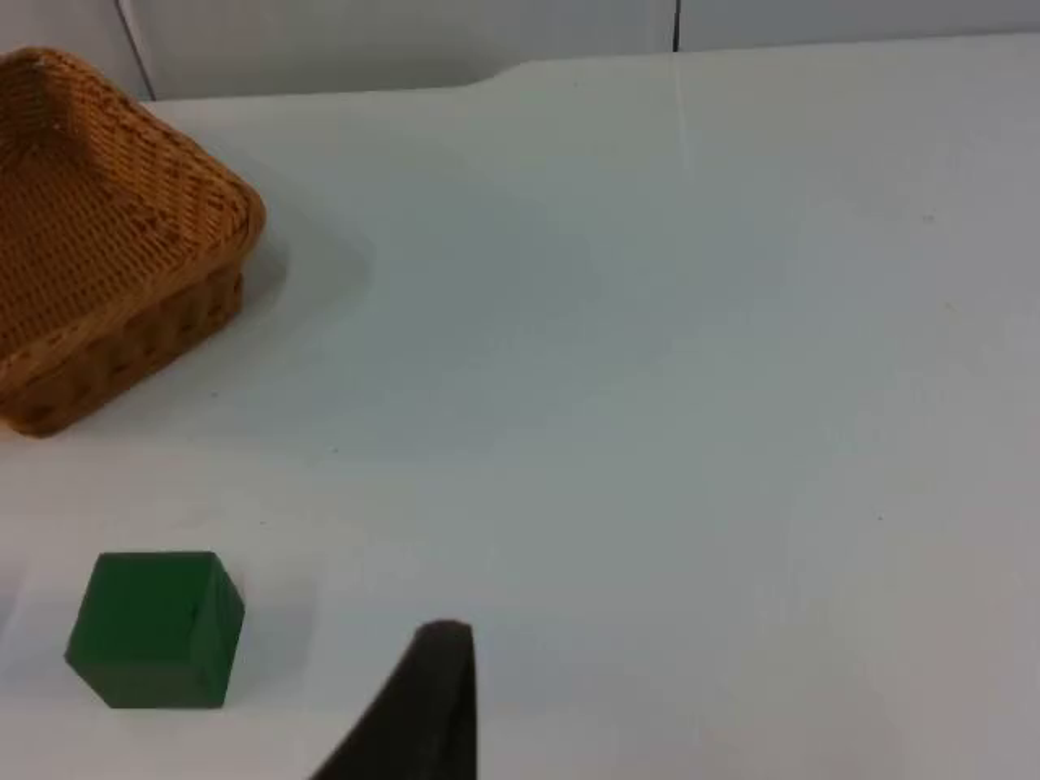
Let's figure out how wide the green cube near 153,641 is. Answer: 67mm
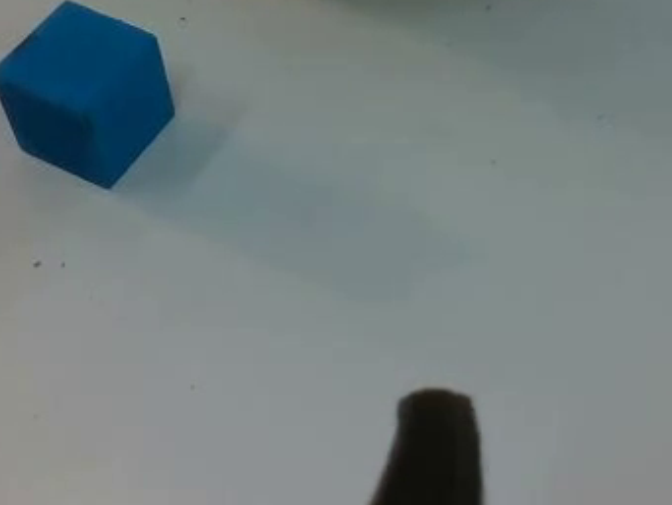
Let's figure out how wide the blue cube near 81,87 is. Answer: 66mm
